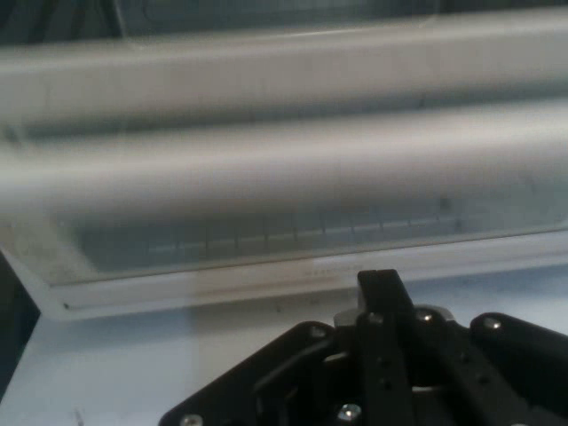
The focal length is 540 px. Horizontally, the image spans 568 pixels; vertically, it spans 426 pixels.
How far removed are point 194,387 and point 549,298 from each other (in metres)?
0.282

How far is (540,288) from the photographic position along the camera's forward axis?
1.418ft

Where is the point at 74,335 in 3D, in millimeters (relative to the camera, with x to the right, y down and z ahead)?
(-164, 96, 423)

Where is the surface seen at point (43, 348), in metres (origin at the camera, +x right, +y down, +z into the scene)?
(-0.184, 0.104, 0.415)

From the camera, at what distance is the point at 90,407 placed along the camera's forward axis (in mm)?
380

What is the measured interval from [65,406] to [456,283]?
310 millimetres

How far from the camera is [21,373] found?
40.1 centimetres

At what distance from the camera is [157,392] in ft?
1.273

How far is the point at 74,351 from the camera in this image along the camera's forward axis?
412mm

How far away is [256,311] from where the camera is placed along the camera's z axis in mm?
430

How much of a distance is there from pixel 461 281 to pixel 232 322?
18.9 cm

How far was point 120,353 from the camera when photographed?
16.17 inches

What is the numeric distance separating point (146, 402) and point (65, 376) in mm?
67

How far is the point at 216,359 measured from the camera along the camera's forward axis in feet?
1.334

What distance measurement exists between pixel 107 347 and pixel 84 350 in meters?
0.017

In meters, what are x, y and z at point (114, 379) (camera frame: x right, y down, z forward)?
(-0.125, 0.122, 0.396)

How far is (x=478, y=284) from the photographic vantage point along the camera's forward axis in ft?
1.434
